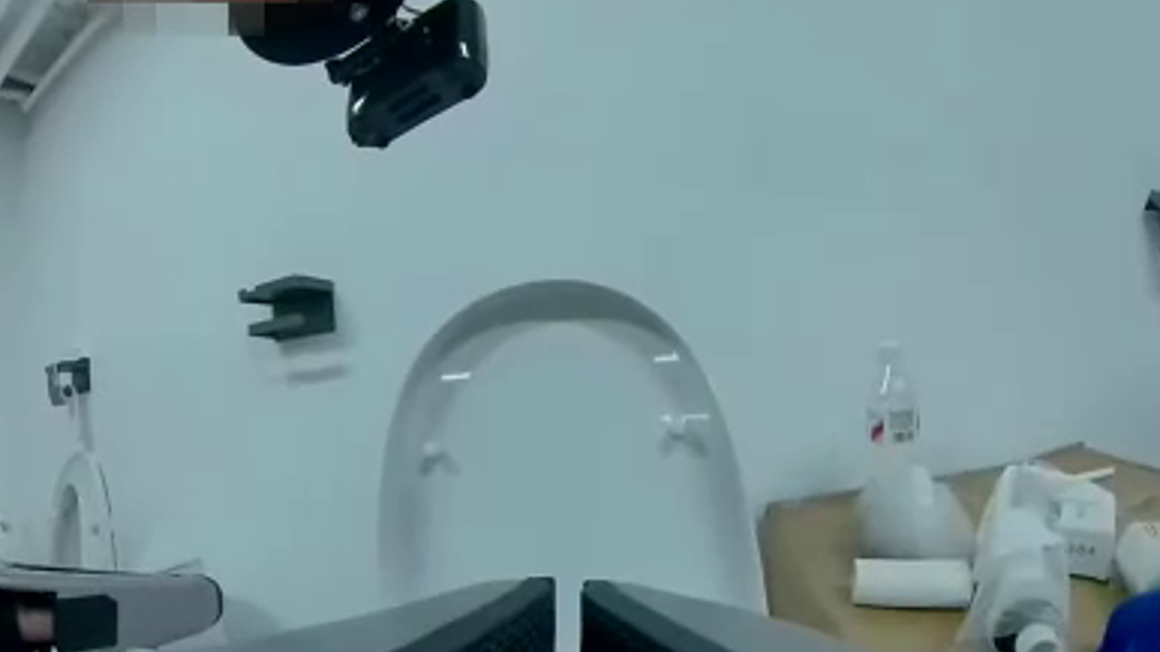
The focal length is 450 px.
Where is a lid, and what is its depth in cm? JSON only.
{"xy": [557, 431], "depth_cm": 45.7}
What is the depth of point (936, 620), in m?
0.286
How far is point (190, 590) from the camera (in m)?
0.147
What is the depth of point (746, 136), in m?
0.629
